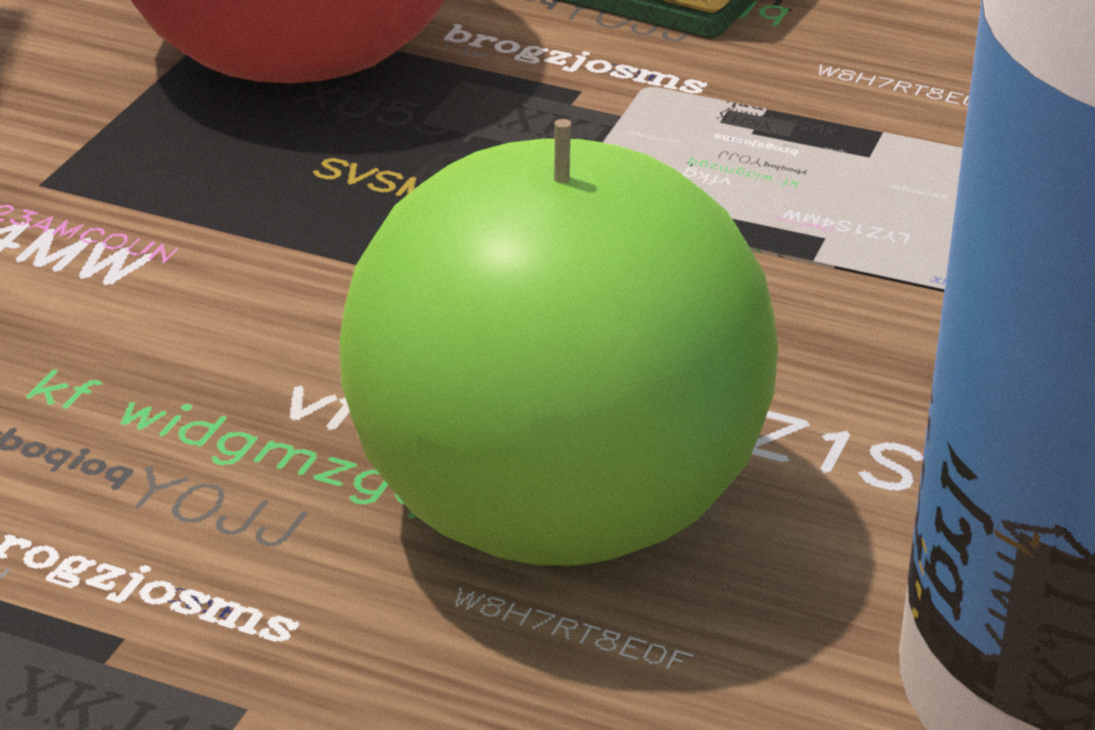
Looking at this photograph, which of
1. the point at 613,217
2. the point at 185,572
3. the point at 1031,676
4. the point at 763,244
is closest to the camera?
the point at 1031,676

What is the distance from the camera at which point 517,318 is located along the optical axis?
375mm

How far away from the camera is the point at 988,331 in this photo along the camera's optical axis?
1.115 feet

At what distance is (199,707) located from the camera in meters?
0.388

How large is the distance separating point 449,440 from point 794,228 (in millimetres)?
141

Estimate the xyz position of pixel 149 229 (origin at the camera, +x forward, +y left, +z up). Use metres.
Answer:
(0.499, 0.080, 0.027)

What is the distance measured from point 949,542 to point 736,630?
51 mm

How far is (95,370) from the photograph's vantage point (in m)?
0.460

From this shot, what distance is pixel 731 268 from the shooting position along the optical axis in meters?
0.391

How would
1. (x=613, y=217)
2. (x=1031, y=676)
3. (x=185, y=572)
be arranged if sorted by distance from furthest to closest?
1. (x=185, y=572)
2. (x=613, y=217)
3. (x=1031, y=676)

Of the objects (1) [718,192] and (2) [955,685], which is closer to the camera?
(2) [955,685]

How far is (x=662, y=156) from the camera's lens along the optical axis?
523 mm

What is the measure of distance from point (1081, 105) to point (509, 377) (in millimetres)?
103

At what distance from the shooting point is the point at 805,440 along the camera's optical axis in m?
0.445

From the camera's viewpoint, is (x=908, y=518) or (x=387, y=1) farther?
(x=387, y=1)

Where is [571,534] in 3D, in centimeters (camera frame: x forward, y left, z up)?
(38.9, -0.4, -2.7)

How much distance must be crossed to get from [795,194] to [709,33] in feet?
0.226

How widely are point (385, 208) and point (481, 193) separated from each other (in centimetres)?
12.0

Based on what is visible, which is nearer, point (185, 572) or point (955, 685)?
point (955, 685)

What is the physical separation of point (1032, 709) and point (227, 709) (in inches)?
4.85

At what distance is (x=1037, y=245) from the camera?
32.5cm

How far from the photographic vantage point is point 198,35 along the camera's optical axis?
518mm

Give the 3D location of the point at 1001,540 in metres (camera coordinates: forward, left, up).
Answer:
(0.353, -0.064, -0.025)
